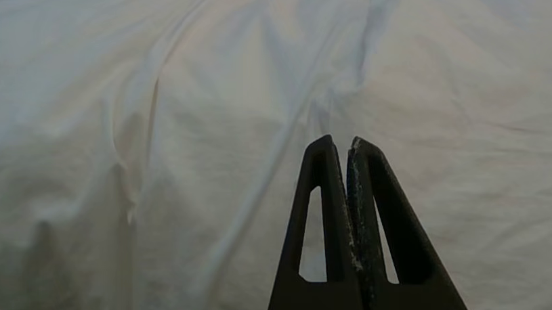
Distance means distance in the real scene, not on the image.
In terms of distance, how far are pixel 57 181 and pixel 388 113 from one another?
0.911ft

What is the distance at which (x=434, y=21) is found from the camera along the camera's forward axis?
31.8 centimetres

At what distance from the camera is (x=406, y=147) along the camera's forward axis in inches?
10.92

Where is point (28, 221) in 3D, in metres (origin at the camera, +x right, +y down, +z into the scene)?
(-0.212, 0.058, 0.393)

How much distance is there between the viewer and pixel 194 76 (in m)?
0.394

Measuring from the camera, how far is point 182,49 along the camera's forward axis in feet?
1.379

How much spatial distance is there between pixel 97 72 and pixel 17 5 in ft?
0.582

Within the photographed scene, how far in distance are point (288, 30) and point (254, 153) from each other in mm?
136

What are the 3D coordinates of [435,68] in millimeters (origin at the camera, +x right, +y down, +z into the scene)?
(111, -61, 297)

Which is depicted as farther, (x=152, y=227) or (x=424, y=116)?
(x=152, y=227)

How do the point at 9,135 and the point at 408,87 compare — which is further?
the point at 9,135

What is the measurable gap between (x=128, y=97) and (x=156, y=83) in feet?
0.087

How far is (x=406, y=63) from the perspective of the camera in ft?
0.986

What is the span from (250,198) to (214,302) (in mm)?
99

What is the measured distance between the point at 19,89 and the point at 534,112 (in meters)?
0.423

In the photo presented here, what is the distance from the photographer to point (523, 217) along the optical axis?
26.3 cm

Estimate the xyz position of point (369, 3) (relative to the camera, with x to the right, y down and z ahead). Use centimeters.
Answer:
(9.4, -15.1, 43.1)

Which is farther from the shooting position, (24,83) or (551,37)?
(24,83)

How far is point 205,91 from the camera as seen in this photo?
1.256ft

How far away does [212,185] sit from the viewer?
0.357m

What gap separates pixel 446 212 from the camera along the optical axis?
26.7cm
